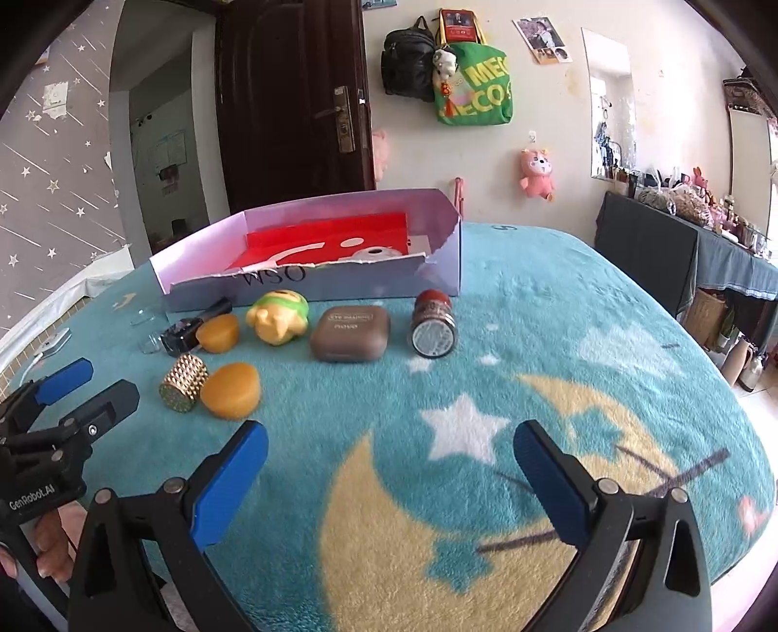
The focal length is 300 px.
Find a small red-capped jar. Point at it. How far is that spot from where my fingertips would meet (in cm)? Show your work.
Where the fingertips would meet: at (392, 419), depth ≈ 12.9 cm
Small red-capped jar: at (433, 325), depth ≈ 17.1 cm
Ahead = object depth - fingertip depth = 17.1 - 12.9 = 4.2 cm
Right of the fingertips ≈ 2.4 cm
Down from the fingertips ≈ -4.3 cm
Total distance = sqrt(ahead^2 + right^2 + down^2) = sqrt(4.2^2 + 2.4^2 + (-4.3)^2) = 6.5 cm
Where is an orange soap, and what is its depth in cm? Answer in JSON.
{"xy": [231, 391], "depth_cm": 14.3}
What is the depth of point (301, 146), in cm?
94.3
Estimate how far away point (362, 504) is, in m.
0.11
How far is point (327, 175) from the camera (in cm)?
98.4
